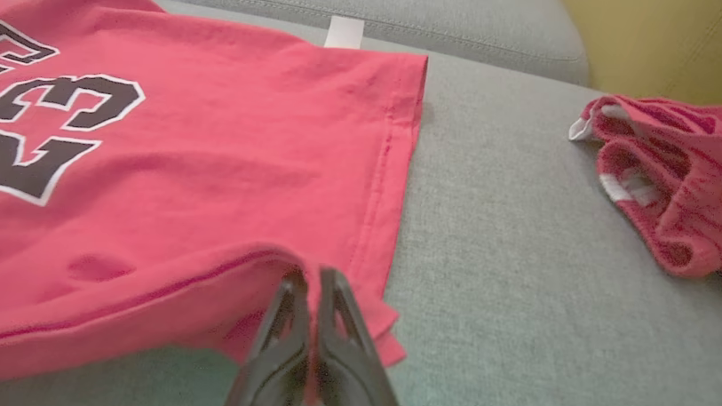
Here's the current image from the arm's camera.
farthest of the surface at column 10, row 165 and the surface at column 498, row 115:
The surface at column 498, row 115
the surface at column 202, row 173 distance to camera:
0.19 metres
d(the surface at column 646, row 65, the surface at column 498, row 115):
0.33 metres
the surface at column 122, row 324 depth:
0.11 metres
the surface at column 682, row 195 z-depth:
0.22 metres
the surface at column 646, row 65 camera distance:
0.54 metres
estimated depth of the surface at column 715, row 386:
0.19 metres
